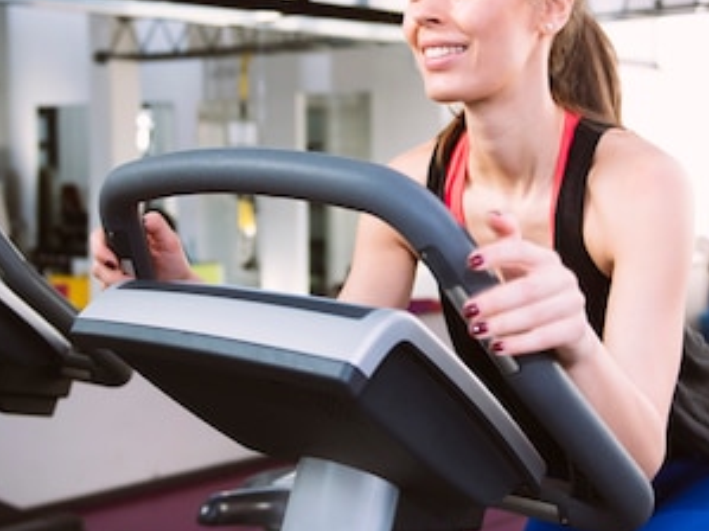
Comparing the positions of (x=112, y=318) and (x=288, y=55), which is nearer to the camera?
(x=112, y=318)

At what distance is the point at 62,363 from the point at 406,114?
6860mm

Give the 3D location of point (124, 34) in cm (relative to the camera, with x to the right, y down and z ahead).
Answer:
(-225, -226, 1145)

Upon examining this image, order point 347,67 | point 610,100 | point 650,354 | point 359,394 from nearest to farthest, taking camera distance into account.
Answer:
point 359,394 → point 650,354 → point 610,100 → point 347,67

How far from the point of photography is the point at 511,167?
4.99 feet

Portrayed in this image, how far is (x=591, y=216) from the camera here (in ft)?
4.52

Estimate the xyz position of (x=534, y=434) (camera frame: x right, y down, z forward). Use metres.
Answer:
(0.20, 0.19, 1.33)

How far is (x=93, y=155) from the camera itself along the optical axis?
35.5 ft

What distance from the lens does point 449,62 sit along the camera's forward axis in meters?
1.35

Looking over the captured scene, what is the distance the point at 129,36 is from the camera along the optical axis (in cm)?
1146

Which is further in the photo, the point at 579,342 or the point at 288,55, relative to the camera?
the point at 288,55

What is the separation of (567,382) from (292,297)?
9.4 inches

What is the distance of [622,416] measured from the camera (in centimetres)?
113

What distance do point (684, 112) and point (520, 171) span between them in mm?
7207

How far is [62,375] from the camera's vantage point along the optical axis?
6.56ft

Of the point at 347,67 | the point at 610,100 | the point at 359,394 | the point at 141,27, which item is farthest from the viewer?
the point at 141,27

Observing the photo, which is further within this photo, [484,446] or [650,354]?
[650,354]

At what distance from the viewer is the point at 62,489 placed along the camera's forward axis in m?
4.78

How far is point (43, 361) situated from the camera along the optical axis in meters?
1.95

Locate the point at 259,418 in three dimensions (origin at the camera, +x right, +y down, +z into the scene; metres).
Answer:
(-0.09, 0.14, 1.08)

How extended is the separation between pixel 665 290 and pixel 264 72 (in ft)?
32.4

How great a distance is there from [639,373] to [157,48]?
11362 mm

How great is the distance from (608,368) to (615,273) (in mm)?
251
